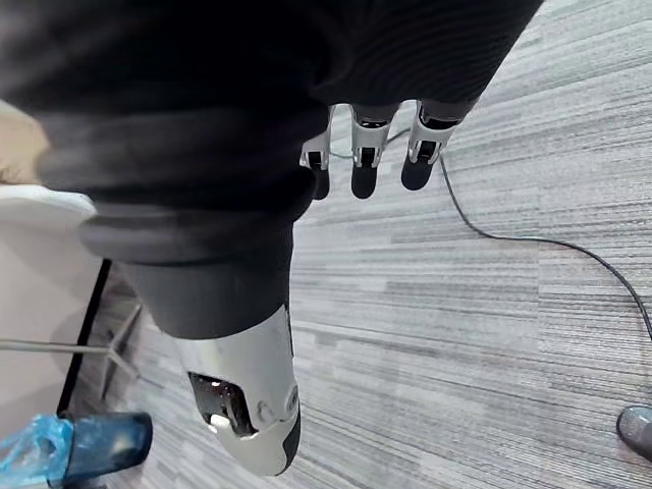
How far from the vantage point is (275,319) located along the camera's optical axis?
0.068 meters

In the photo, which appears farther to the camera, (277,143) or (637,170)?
(637,170)

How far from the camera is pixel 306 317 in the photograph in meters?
0.856

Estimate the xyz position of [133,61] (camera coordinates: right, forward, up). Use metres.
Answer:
(-0.022, 0.037, 0.023)

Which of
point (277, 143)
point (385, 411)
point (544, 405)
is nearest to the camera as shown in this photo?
point (277, 143)

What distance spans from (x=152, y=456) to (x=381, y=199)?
124.4 centimetres

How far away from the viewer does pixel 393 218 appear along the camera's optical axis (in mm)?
761

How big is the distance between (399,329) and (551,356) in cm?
26.8

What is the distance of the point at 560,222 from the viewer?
55.2 centimetres

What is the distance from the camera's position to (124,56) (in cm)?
3.6

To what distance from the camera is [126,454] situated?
109.8cm

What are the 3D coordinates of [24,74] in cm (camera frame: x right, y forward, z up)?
(-3.9, 4.0, 2.4)

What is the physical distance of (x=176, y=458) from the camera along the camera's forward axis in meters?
1.049

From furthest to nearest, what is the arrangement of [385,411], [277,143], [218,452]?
[218,452], [385,411], [277,143]

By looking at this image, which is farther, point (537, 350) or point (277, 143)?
point (537, 350)

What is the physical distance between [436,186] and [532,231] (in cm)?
21.8

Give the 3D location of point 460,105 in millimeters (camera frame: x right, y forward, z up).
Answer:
(47, 101, 49)

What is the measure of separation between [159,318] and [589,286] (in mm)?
654

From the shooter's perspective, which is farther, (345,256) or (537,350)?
(345,256)

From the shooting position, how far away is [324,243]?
88.7 cm

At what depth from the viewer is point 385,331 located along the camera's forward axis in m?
0.698

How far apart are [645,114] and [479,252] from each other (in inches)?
13.70

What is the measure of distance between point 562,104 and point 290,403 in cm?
77.0
